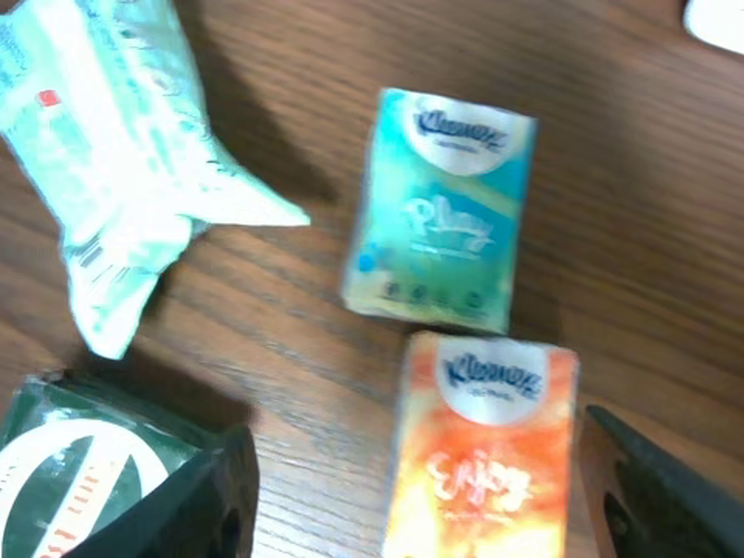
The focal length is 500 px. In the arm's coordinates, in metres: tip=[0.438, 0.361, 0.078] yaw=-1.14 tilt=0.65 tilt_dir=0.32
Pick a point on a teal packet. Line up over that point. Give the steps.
Teal packet: at (431, 264)
Where the gripper would land: (384, 427)
Error right in the image ~ 0.012 m
Error up in the image ~ 0.050 m
Image right, in the arm's axes = (cos(yaw), sin(yaw)) = (cos(-1.14), sin(-1.14)) = (0.418, -0.909)
Image up, in the arm's axes = (-sin(yaw), cos(yaw)) = (0.909, 0.418)
Move = error right * image right + error up * image up = 0.012 * (0.418, -0.909) + 0.050 * (0.909, 0.418) = (0.050, 0.010) m
Goal = tip + move = (0.438, 0.361) + (0.050, 0.010) = (0.488, 0.371) m
Distance to move = sqrt(0.050**2 + 0.010**2) = 0.051 m
Lined up to begin with (within 0.02 m)? 0.051 >= 0.02, so no
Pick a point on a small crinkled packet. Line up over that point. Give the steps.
Small crinkled packet: at (487, 417)
Where the gripper would land: (384, 427)
Error right in the image ~ 0.028 m
Error up in the image ~ 0.005 m
Image right, in the arm's axes = (cos(yaw), sin(yaw)) = (cos(-1.14), sin(-1.14)) = (0.418, -0.909)
Image up, in the arm's axes = (-sin(yaw), cos(yaw)) = (0.909, 0.418)
Move = error right * image right + error up * image up = 0.028 * (0.418, -0.909) + 0.005 * (0.909, 0.418) = (0.016, -0.023) m
Goal = tip + move = (0.438, 0.361) + (0.016, -0.023) = (0.454, 0.338) m
Distance to move = sqrt(0.016**2 + (-0.023)**2) = 0.028 m
Lined up to begin with (within 0.02 m)? 0.028 >= 0.02, so no
